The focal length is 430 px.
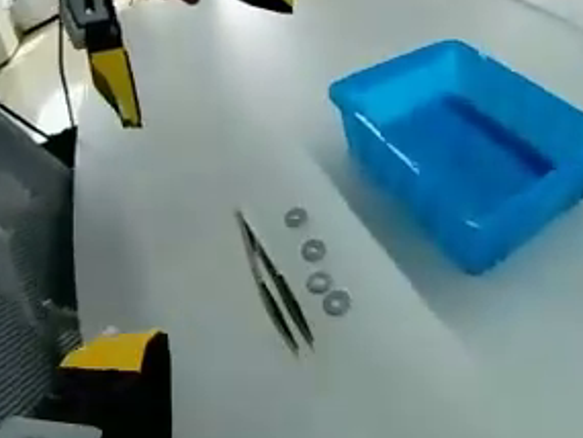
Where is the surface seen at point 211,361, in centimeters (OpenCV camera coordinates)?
(-5.0, 8.2, 24.2)

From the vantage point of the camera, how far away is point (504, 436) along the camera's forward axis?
0.171m

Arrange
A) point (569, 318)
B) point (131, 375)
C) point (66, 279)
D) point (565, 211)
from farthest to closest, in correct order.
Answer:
1. point (66, 279)
2. point (565, 211)
3. point (569, 318)
4. point (131, 375)

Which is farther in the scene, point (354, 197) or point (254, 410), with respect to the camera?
point (354, 197)

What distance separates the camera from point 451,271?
9.44 inches

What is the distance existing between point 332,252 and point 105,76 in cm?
18.2

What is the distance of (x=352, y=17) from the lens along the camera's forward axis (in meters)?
0.495

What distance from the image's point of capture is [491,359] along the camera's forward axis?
0.651 ft

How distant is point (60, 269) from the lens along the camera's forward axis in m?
0.340

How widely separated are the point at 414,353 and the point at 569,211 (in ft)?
0.457

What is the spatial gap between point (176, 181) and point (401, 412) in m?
0.250

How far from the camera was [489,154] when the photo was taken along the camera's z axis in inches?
11.29

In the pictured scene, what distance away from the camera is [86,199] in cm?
37.2

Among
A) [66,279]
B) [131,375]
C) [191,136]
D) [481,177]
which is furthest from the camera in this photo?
[191,136]

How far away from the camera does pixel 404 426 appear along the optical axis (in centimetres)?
19.1

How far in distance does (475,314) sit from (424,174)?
0.083m

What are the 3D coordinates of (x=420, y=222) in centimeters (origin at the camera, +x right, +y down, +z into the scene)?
(8.0, 0.3, 26.4)

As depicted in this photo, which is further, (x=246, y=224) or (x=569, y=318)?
(x=246, y=224)

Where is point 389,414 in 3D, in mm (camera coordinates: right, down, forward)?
(42, 98, 197)

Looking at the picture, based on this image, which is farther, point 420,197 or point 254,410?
point 420,197

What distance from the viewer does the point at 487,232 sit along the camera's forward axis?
199 mm

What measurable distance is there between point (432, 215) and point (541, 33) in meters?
0.315

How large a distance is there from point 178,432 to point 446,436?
140 mm
